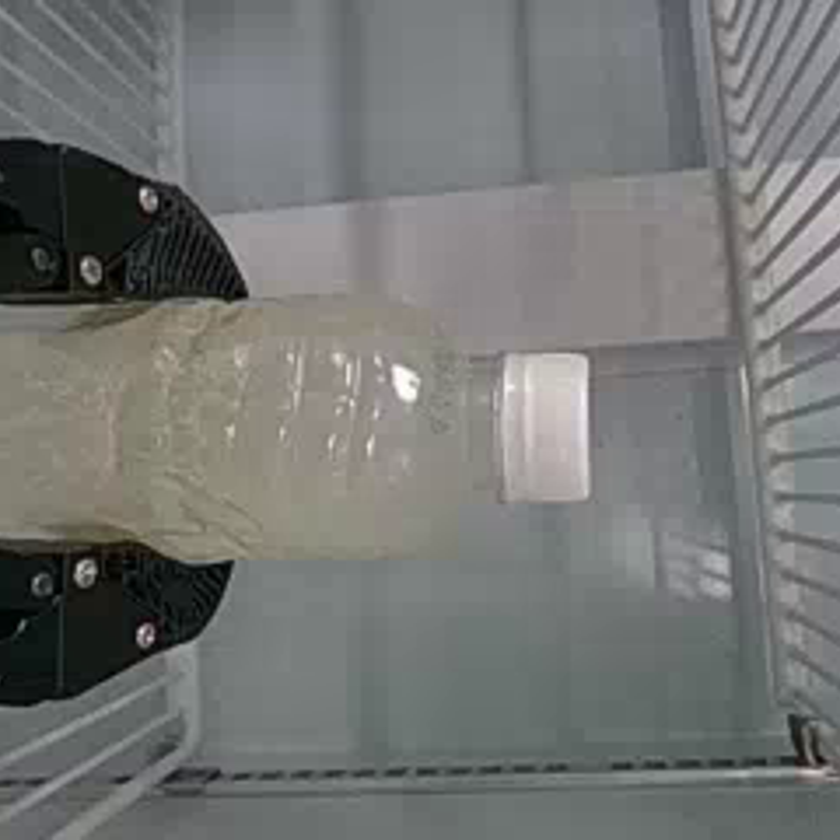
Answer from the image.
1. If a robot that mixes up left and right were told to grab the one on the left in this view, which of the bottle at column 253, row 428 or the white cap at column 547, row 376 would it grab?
The white cap
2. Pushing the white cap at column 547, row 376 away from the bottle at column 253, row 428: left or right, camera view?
Right
